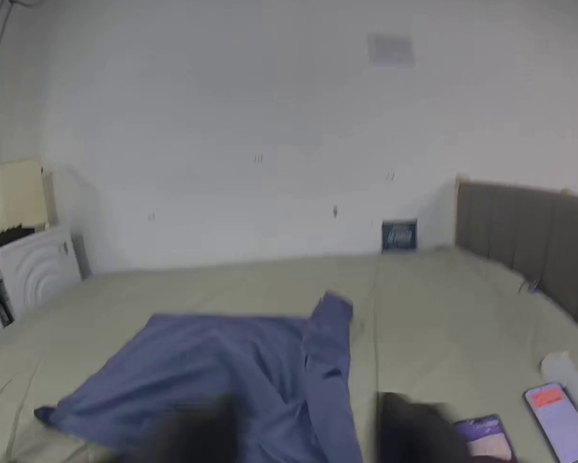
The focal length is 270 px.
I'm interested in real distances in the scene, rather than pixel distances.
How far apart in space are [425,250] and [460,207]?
0.263 meters

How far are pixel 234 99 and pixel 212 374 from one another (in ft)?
4.014

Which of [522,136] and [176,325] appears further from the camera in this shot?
[522,136]

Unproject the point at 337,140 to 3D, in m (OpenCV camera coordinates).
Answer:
(0.218, -0.430, 1.217)

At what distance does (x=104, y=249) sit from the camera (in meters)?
1.486

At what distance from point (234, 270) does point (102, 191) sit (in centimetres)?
106.0

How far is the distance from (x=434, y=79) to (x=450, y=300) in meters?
1.102

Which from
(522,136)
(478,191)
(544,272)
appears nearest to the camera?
(544,272)

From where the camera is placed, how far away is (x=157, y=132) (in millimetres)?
1315

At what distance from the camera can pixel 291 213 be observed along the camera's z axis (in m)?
1.304

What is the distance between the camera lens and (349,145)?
1.214m

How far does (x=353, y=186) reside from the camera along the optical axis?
4.085 ft

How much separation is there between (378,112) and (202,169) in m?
0.891

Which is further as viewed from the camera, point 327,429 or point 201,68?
point 201,68

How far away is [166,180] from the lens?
135.5 cm

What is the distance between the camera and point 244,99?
1232mm

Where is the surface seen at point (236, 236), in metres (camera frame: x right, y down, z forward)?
(-0.267, 0.020, 1.357)

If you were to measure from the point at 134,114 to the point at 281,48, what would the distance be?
865 millimetres

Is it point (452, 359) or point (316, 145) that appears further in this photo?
point (316, 145)

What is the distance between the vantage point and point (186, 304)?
785mm

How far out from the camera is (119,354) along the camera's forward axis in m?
0.522

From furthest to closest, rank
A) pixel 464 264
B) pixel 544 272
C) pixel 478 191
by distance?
1. pixel 478 191
2. pixel 464 264
3. pixel 544 272

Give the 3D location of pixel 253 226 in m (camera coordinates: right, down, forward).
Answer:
(-0.174, -0.028, 1.337)
